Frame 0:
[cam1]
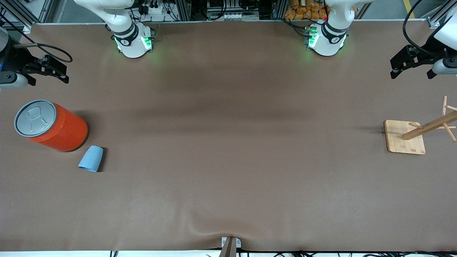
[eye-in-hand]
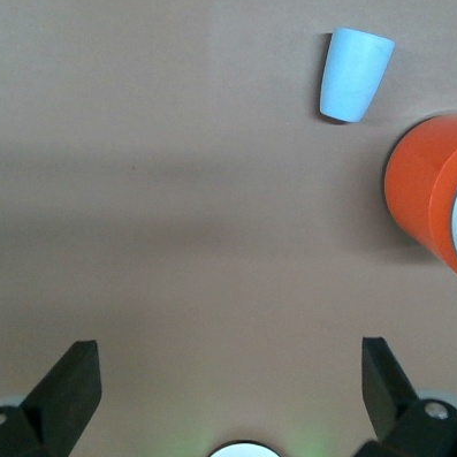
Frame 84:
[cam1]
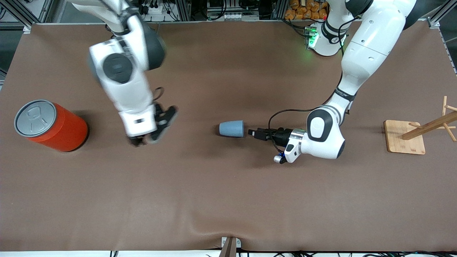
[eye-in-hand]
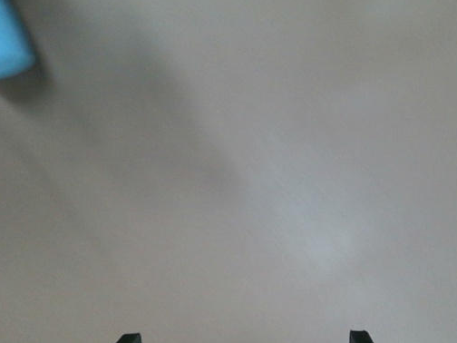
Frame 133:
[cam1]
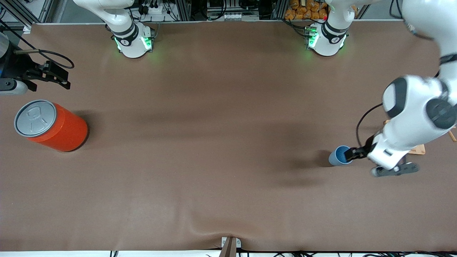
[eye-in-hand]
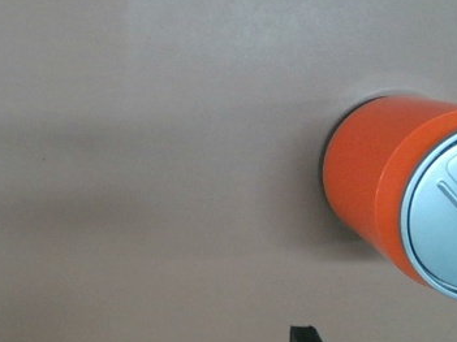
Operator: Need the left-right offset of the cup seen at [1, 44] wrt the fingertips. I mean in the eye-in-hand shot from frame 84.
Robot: Left 24.4 centimeters
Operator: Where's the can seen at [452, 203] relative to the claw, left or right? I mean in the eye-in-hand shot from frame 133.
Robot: Right
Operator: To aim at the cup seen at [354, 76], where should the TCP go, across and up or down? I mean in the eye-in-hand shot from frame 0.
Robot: Right 12.9 centimeters; up 14.4 centimeters
